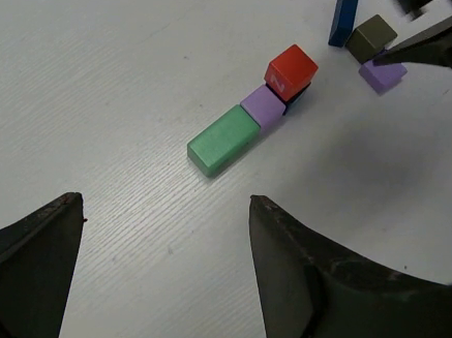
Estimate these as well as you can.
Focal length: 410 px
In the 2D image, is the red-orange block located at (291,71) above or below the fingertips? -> Above.
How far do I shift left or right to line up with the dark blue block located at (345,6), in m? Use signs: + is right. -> +0.162
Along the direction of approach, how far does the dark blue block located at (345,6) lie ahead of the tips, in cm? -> 27.2
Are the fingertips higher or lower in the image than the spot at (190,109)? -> Lower.
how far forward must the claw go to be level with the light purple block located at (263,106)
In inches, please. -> 7.0
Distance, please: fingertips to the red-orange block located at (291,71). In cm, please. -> 22.4
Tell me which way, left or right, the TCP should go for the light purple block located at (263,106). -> right
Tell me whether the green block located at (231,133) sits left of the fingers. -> No.
